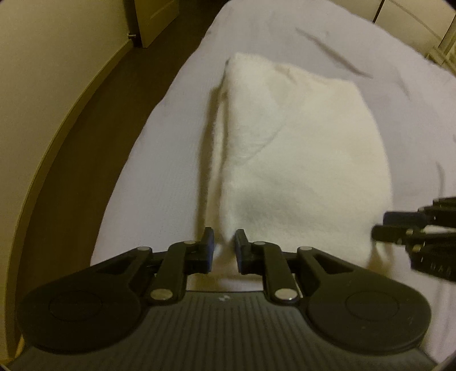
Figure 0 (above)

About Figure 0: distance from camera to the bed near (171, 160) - 8.9 inches
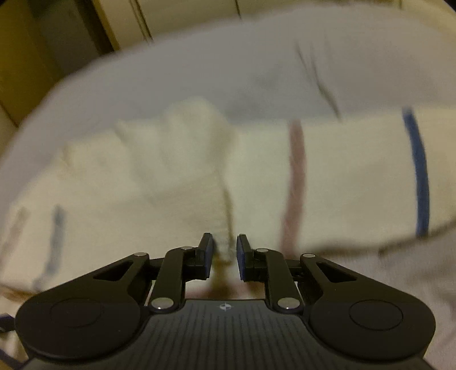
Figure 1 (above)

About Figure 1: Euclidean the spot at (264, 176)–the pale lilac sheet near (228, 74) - 9.8 inches
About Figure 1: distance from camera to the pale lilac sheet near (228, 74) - 13.2 inches
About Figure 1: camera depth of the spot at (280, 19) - 19.2 inches
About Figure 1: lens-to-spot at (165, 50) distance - 21.4 inches
